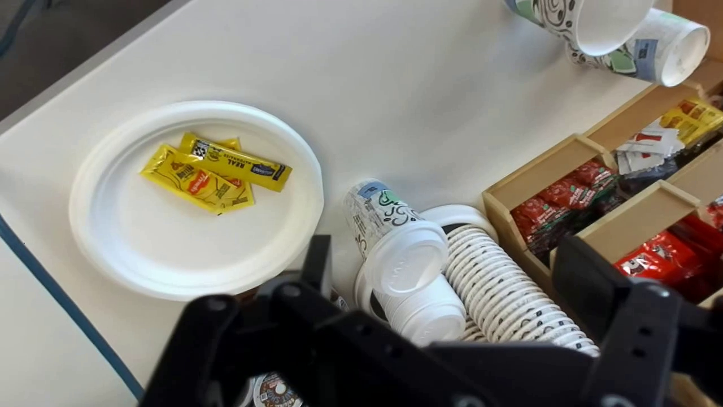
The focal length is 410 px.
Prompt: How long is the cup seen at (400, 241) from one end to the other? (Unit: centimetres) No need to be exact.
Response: 12 cm.

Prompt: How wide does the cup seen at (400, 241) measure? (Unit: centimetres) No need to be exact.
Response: 8 cm.

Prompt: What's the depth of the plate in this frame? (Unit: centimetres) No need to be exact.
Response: 43 cm.

